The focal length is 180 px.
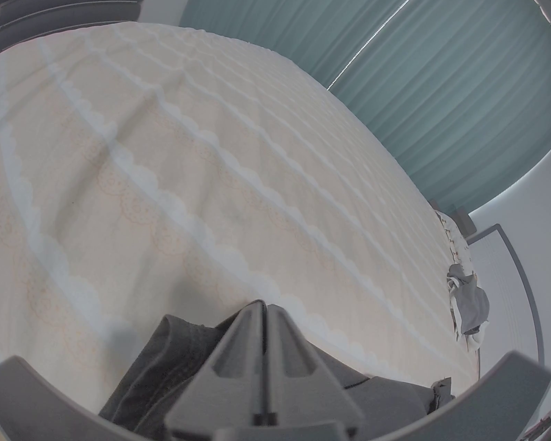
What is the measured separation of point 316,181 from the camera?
0.230 metres

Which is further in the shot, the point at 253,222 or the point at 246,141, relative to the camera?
the point at 246,141

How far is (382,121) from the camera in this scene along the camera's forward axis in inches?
45.51

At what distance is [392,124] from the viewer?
1137mm

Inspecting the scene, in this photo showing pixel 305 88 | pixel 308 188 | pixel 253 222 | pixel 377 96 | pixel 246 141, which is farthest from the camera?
pixel 377 96

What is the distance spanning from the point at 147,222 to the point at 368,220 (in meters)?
0.284

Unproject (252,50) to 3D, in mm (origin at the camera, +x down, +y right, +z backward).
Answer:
(-654, -77, -523)

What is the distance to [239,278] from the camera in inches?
4.51

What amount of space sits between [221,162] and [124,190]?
85 mm

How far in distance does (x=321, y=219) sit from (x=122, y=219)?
18.1cm

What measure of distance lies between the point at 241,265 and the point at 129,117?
159 mm

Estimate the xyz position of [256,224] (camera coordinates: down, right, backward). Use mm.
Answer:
(4, -15, -143)

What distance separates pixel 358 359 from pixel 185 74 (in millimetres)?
404

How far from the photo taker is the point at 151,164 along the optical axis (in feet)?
0.370

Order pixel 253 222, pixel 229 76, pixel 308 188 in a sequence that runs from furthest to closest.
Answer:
pixel 229 76 → pixel 308 188 → pixel 253 222

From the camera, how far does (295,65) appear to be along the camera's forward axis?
0.812m

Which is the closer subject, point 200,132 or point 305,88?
point 200,132

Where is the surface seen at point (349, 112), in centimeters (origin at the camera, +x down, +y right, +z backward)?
(-59.1, 41.9, -86.1)

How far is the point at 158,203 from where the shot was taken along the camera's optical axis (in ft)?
0.343

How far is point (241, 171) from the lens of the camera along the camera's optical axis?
162 millimetres

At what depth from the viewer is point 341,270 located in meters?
0.175

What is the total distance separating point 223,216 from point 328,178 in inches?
7.15

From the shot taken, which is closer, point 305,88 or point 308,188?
point 308,188
